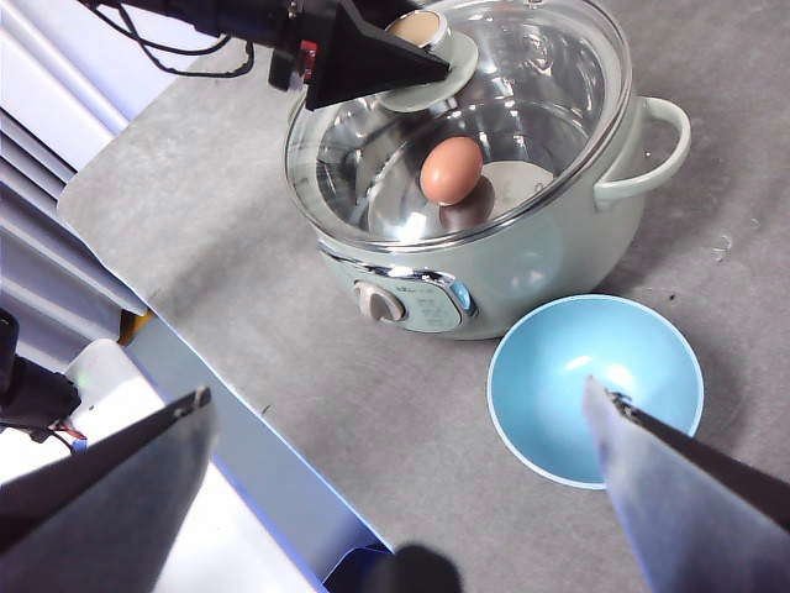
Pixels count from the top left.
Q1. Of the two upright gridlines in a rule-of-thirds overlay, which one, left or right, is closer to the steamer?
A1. Right

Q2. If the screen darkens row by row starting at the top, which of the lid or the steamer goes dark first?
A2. The lid

